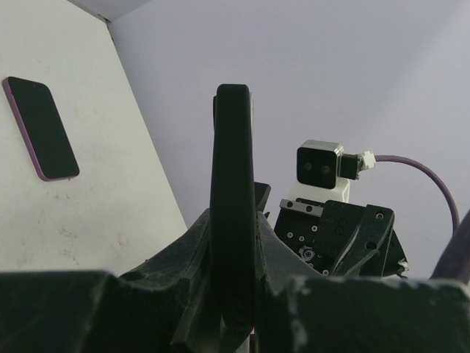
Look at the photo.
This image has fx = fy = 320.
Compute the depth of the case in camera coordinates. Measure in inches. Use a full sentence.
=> From where the picture was taken, the case is about 3.6 inches away.
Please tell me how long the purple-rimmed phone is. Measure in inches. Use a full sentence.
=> Measured end to end, the purple-rimmed phone is approximately 5.8 inches.
